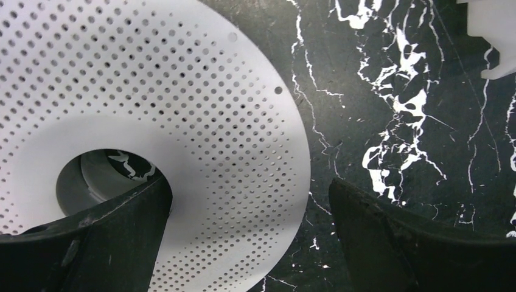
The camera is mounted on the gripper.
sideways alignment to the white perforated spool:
5 centimetres left
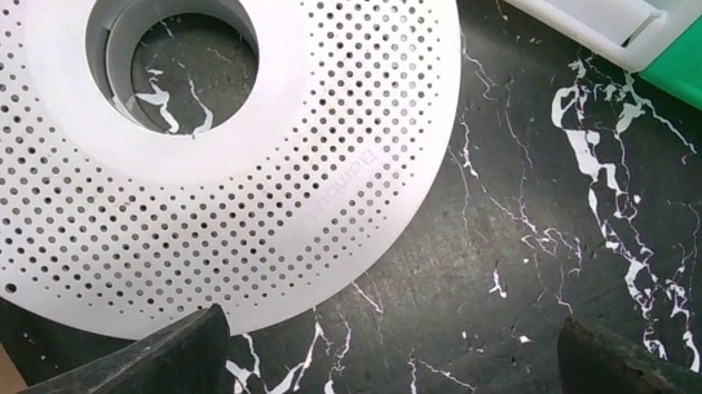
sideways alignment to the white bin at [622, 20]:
10 centimetres right
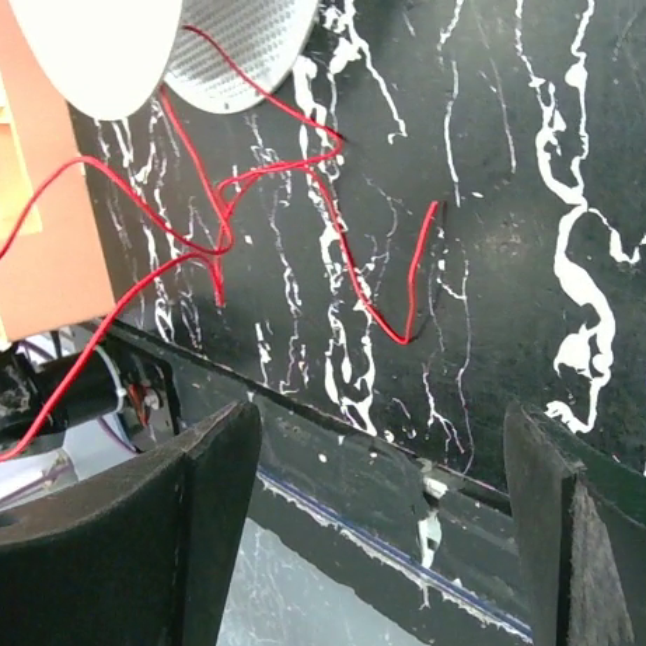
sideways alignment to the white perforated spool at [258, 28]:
6 centimetres left
